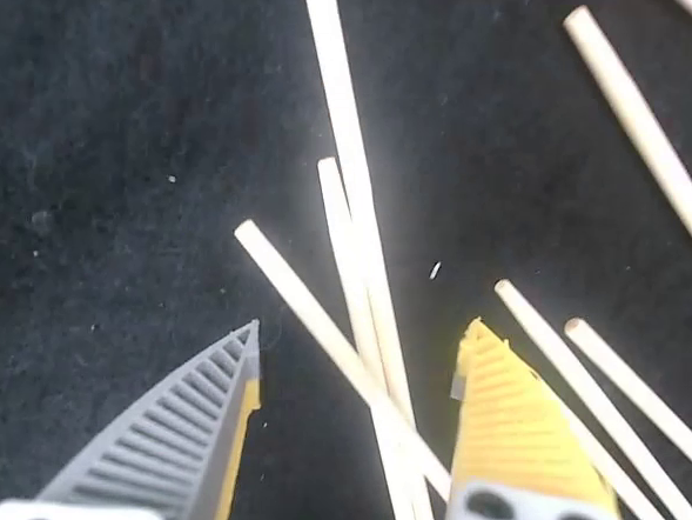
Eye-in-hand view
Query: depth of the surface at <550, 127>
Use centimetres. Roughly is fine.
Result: 15 cm
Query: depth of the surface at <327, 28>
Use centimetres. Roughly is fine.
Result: 14 cm
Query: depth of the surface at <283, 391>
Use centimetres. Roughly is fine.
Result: 16 cm
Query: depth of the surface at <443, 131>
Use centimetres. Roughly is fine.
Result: 15 cm
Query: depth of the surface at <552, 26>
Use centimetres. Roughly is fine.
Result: 14 cm
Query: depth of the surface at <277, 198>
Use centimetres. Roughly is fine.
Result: 14 cm
